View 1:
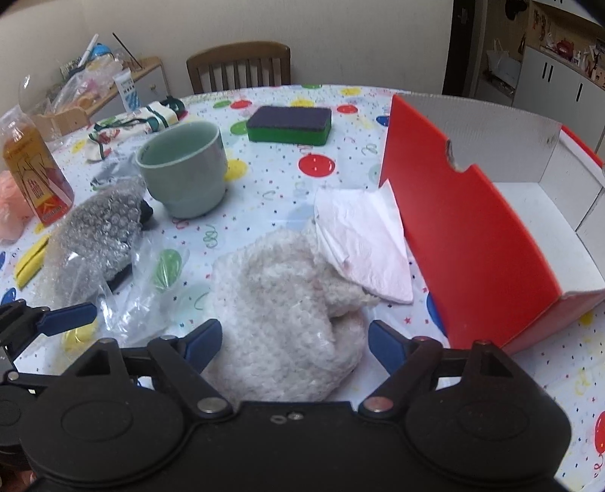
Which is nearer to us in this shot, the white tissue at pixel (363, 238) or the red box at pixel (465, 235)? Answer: The red box
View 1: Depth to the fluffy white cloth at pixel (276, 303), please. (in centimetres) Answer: 14.8 centimeters
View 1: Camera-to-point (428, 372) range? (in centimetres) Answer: 7.6 centimeters
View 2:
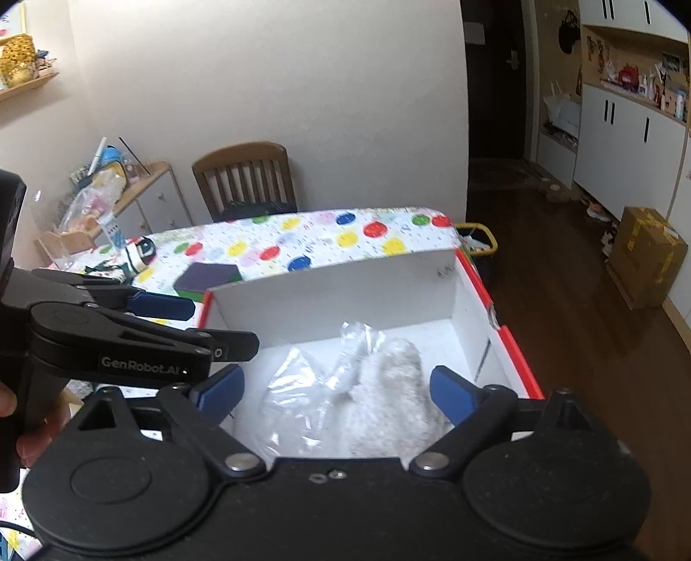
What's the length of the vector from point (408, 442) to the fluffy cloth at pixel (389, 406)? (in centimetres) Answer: 3.6 centimeters
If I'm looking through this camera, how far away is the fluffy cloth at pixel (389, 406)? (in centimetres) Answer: 24.6 centimeters
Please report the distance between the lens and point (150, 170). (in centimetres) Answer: 113.6 centimeters
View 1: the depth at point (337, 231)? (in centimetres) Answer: 22.6 centimeters
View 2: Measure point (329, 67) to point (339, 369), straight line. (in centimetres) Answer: 107.4 centimeters
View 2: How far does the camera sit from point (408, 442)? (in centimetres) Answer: 21.9 centimeters
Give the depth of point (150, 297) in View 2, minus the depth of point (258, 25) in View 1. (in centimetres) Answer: -61.4 centimeters
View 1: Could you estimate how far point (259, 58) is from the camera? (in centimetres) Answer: 89.7 centimeters
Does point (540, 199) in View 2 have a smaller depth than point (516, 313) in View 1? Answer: No
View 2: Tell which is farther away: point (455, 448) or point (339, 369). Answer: Point (339, 369)
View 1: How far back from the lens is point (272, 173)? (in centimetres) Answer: 30.0 centimeters
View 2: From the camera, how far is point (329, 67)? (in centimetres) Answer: 93.4 centimeters
